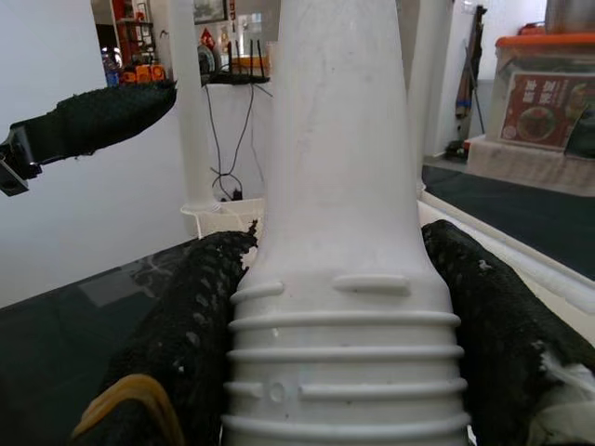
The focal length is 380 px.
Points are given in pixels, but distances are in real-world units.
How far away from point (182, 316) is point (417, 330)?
0.129ft

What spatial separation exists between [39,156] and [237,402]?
21.7 cm

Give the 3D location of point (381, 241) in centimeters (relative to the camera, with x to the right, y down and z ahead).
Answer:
(1.6, 0.4, 6.9)

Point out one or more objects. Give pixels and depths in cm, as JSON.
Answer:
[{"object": "leg", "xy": [343, 187], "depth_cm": 7.2}]

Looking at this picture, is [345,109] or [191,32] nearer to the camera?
[345,109]

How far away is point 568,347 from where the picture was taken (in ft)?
0.180

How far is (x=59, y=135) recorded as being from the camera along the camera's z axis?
0.212m

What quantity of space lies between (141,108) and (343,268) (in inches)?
7.78

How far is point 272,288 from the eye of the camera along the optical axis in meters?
0.066

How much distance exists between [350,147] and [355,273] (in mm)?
25

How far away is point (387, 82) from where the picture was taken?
0.080 m

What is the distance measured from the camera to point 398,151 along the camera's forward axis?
0.076m

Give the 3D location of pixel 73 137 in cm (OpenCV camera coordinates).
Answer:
(-12.6, -4.6, 21.2)

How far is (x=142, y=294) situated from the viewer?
41.6cm

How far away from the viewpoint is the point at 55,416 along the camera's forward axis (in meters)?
0.276

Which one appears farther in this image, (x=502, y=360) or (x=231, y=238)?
(x=231, y=238)

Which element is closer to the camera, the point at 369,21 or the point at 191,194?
the point at 369,21

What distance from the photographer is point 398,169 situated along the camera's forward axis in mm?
76
